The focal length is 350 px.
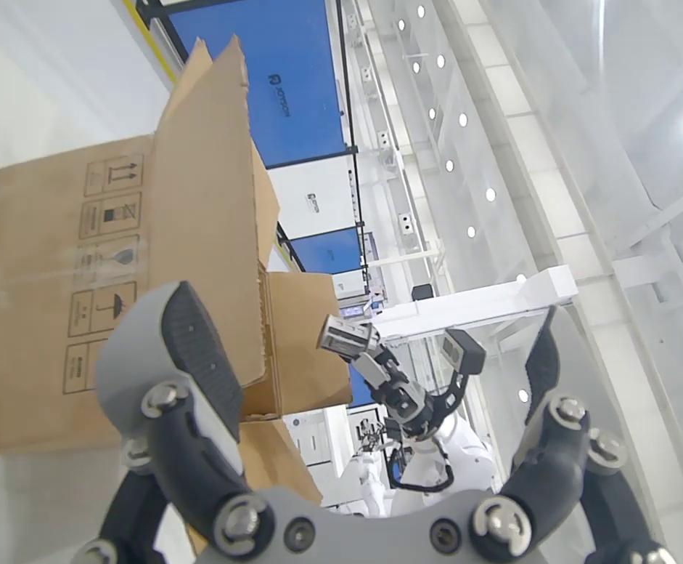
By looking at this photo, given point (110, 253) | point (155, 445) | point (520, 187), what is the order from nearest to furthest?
point (155, 445) < point (110, 253) < point (520, 187)

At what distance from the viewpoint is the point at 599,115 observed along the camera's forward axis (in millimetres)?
4015

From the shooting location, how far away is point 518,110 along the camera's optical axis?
4.966m

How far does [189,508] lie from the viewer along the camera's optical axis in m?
0.067

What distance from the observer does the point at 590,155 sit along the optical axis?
4.276 metres

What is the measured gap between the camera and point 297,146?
3043 mm

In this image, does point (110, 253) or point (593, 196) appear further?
point (593, 196)

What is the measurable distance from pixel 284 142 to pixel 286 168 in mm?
306

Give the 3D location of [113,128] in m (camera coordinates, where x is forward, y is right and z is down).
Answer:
(1.603, -1.020, -0.686)

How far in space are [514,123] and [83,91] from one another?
17.257 feet

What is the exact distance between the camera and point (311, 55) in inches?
92.01

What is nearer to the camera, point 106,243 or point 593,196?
point 106,243

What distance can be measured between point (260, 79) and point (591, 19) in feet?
13.742

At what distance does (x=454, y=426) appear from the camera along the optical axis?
45.0 centimetres

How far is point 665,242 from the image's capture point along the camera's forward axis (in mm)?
3647

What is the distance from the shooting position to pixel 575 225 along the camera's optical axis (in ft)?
14.742

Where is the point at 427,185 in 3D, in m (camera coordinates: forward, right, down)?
(7.079, 1.771, -1.986)

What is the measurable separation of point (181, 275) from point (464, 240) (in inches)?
270.73

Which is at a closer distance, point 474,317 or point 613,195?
point 613,195

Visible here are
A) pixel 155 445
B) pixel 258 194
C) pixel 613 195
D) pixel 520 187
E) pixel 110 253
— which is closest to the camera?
pixel 155 445

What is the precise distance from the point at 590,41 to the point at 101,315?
224.25 inches

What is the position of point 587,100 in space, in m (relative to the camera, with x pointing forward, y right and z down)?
(4.135, 3.149, -2.345)

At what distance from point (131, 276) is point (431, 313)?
217.60 inches
